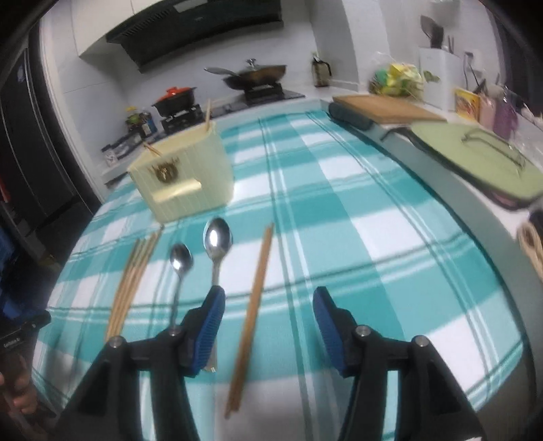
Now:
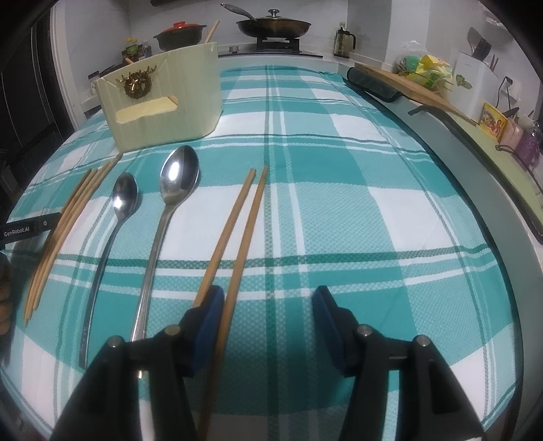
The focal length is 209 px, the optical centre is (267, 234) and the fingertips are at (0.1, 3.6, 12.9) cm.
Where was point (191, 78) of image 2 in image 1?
[207, 164]
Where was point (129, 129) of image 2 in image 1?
[166, 206]
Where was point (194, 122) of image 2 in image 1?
[217, 195]
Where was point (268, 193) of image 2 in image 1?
[280, 240]
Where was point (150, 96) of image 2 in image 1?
[178, 179]
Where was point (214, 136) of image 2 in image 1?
[234, 203]
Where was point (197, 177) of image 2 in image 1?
[231, 239]
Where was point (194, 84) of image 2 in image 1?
[211, 168]
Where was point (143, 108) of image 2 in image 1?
[174, 189]
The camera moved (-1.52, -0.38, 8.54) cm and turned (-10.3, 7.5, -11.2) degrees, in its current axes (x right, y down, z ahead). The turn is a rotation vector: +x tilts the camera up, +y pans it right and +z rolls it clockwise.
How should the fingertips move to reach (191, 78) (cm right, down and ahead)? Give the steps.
In image 1: (207, 164)
Lens distortion: too large to triangulate
Depth by eye ≈ 17.3 cm
Right of the camera ≈ -8.5 cm
Down from the camera ≈ -17.5 cm
From the fingertips = (right, down, depth) - fingertips = (-8.5, -17.5, 17.3) - (0.1, 3.6, 12.9) = (-8.6, -21.1, 4.4) cm
Between the fingers? no
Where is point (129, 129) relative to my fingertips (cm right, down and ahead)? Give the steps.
In image 1: (166, 206)
Lens distortion: too large to triangulate
Depth by eye ≈ 20.6 cm
Right of the camera ≈ -18.5 cm
Down from the camera ≈ -14.1 cm
From the fingertips = (right, down, depth) - fingertips = (-18.5, -14.1, 20.6) - (0.1, 3.6, 12.9) = (-18.6, -17.7, 7.7) cm
Between the fingers? no
